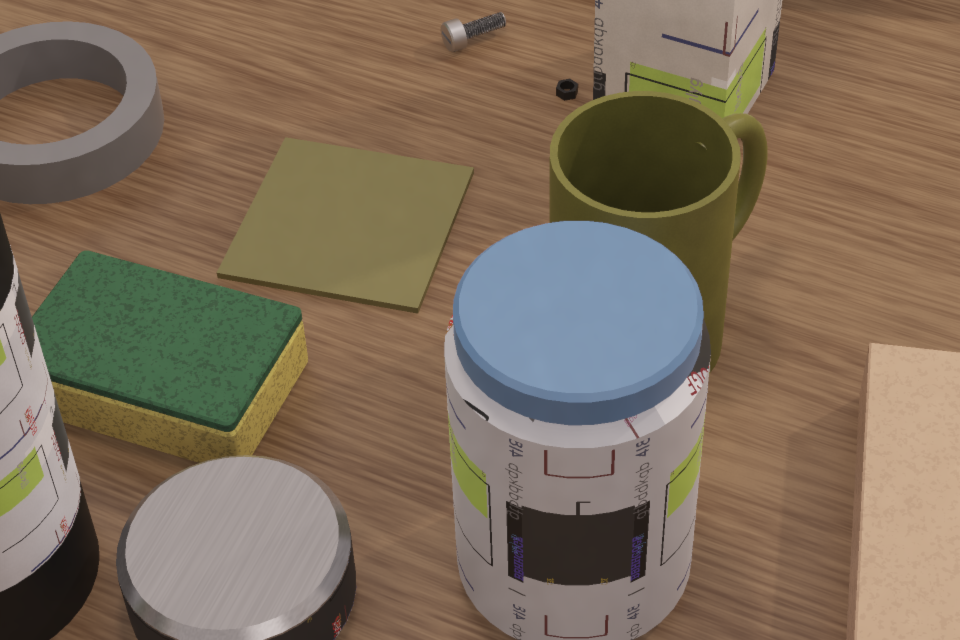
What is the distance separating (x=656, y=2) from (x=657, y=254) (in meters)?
0.23

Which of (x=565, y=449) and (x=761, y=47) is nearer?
(x=565, y=449)

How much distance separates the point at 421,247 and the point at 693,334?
0.813 feet

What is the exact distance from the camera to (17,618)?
0.66 m

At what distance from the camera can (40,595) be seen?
66.4cm

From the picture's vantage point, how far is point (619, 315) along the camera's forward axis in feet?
1.94

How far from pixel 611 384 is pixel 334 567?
0.14m

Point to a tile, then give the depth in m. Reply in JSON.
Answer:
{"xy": [348, 225], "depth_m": 0.824}

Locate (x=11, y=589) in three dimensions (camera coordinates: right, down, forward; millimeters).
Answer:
(-165, 95, 652)

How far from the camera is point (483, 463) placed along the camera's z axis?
23.93 inches

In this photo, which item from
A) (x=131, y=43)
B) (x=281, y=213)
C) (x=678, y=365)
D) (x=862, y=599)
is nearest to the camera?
(x=678, y=365)

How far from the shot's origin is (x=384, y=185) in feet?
2.76

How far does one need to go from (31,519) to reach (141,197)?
241 mm

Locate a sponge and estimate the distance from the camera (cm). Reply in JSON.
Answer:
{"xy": [167, 357], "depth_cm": 73.4}

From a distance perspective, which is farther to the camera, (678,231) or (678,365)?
(678,231)

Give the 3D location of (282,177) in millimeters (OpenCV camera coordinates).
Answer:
(-90, -65, 847)

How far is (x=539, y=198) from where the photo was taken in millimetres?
838

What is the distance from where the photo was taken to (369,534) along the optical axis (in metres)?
0.71

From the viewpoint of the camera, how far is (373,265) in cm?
80.6
